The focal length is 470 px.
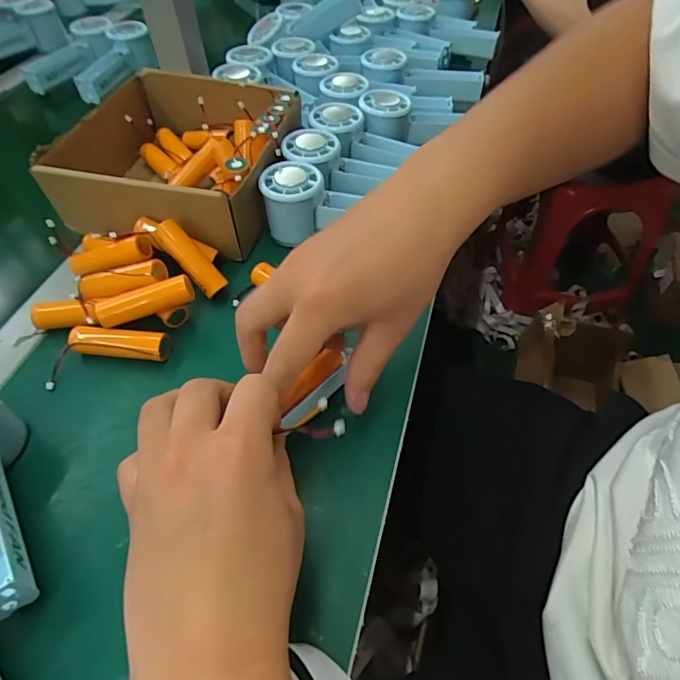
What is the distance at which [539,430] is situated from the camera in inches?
20.15

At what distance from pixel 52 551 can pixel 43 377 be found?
134 mm

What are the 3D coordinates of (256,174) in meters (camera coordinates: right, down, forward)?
(-0.072, -0.142, 0.405)

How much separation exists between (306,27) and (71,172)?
0.389 metres

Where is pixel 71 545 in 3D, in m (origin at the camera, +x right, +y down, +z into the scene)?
(-0.162, 0.124, 0.284)

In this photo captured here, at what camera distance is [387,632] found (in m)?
0.525

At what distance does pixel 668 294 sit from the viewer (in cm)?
137.1

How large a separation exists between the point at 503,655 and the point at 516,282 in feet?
3.829

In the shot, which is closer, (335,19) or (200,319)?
(200,319)

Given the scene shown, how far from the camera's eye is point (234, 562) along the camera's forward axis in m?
0.190

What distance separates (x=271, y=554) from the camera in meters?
0.200

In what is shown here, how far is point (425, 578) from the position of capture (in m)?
0.552

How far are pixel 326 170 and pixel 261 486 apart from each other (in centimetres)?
33.4

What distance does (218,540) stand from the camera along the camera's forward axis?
0.192 m

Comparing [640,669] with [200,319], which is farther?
[200,319]

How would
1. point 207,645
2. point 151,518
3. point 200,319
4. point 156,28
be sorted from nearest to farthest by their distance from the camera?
point 207,645
point 151,518
point 200,319
point 156,28

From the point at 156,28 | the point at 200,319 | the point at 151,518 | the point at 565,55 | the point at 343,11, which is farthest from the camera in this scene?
the point at 343,11

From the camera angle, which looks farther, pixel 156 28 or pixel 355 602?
pixel 156 28

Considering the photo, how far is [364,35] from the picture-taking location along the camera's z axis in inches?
25.10

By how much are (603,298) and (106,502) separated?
4.494 feet

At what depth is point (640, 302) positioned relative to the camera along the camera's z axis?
55.76 inches

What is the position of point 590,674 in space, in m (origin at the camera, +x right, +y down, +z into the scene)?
(0.159, 0.213, 0.300)

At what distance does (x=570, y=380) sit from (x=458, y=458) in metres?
0.695
